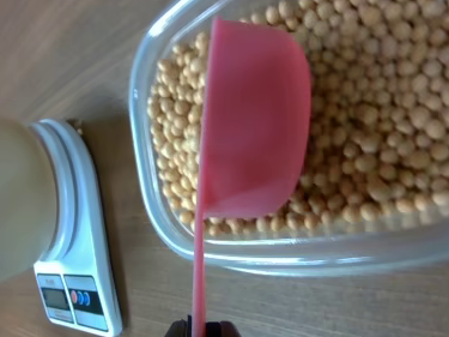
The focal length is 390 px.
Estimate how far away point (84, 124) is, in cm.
38.3
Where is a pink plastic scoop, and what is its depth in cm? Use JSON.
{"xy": [258, 100], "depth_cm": 12.0}
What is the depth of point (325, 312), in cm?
21.2
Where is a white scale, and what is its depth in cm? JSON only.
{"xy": [73, 275], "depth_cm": 38.3}
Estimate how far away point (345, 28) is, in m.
0.152
